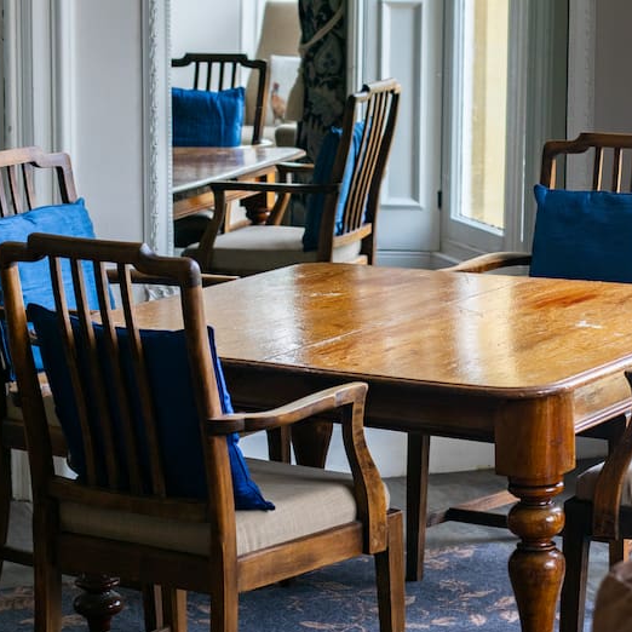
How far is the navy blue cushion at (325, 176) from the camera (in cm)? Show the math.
Edge pixels: (341, 128), (313, 251)
Real size ≈ 37.8 cm
Size in the image = √((341 − 313)² + (251 − 128)²) = 126 px
Focal length ≈ 2400 px
Depth = focal length × real size / size in the image = 2400 × 37.8 / 126 = 720.0 cm
